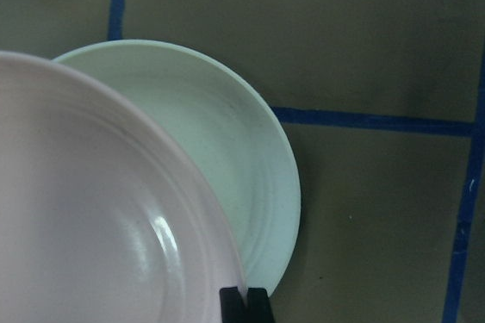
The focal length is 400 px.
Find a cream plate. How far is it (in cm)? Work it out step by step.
Location: (221, 121)
Edge pixels: (126, 41), (296, 239)
Span in pixels = √((296 - 126)² + (239 - 41)²) = 261 px
Actual span ≈ 15.4 cm
Depth = focal length × actual span / span in pixels = 400 × 15.4 / 261 = 23.6 cm
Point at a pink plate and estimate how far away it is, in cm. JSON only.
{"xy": [85, 251], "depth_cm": 19.4}
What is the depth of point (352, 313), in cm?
28.2
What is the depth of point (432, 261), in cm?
27.7
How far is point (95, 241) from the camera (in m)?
0.194
